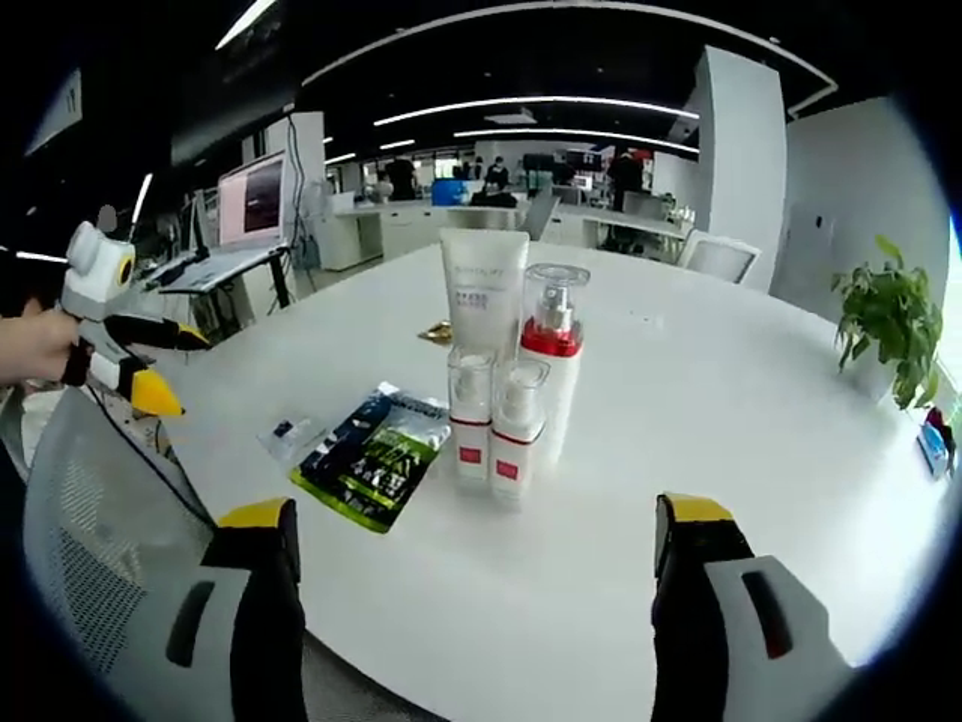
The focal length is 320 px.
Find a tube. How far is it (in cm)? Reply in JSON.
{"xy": [486, 262], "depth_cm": 19.7}
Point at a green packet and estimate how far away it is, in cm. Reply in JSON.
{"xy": [369, 465], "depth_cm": 26.1}
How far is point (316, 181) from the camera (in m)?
3.194
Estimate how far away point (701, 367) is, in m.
0.385
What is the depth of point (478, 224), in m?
2.841
